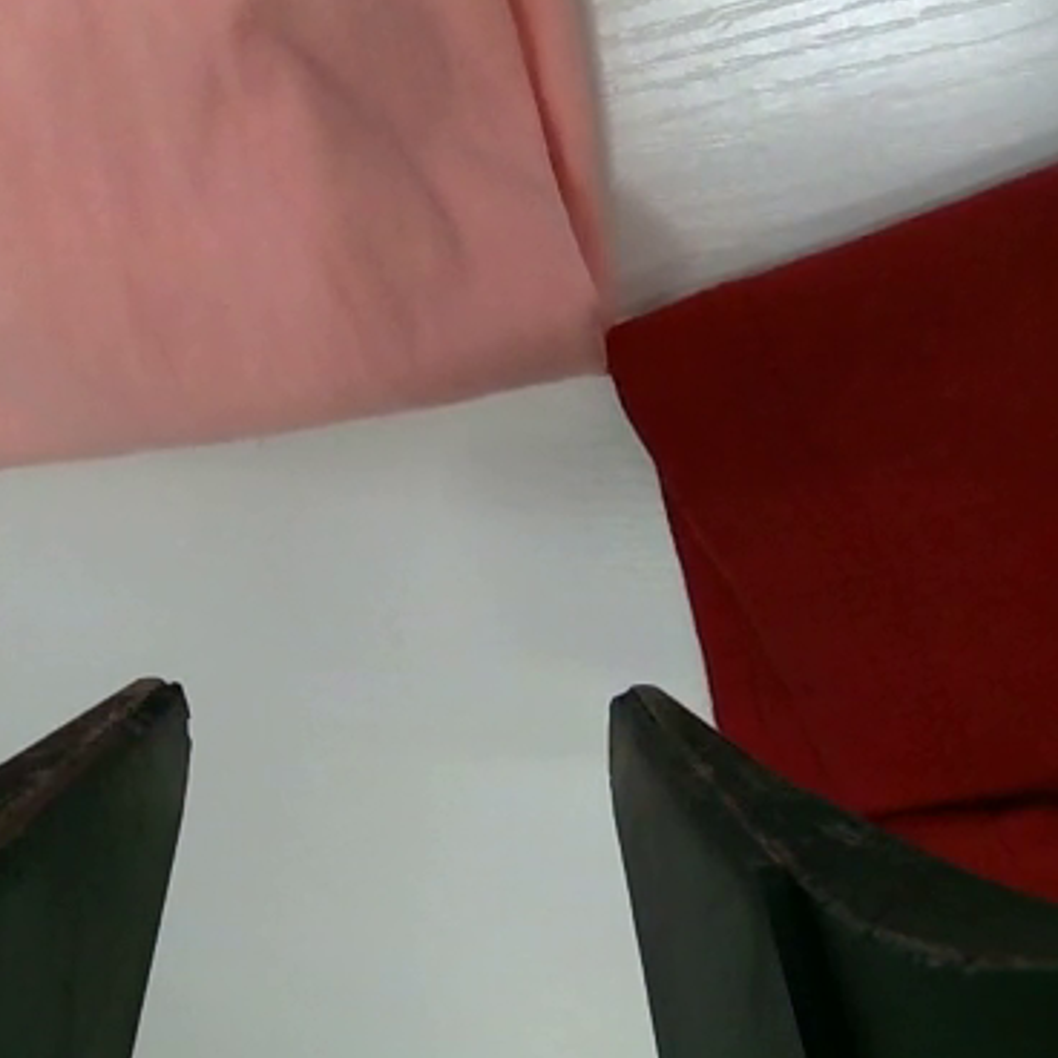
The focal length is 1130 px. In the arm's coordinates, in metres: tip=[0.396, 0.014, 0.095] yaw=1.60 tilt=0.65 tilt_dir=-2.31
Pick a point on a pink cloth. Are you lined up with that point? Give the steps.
Pink cloth: pixel (84, 162)
Going straight down, the gripper lands at: (602, 498)
Error right in the picture: about -0.076 m
Error up in the picture: about 0.061 m
Picture right, in the arm's axes = (cos(yaw), sin(yaw)) = (cos(1.60), sin(1.60)) = (-0.029, 1.000)
Picture up, in the arm's axes = (-sin(yaw), cos(yaw)) = (-1.000, -0.029)
Move = error right * picture right + error up * picture up = -0.076 * (-0.029, 1.000) + 0.061 * (-1.000, -0.029) = (-0.059, -0.078) m
Target = tip + move = (0.396, 0.014) + (-0.059, -0.078) = (0.337, -0.064) m
Distance to move = sqrt((-0.059)^2 + (-0.078)^2) = 0.098 m
Lined up (within 0.02 m)? 0.098 >= 0.02, so no
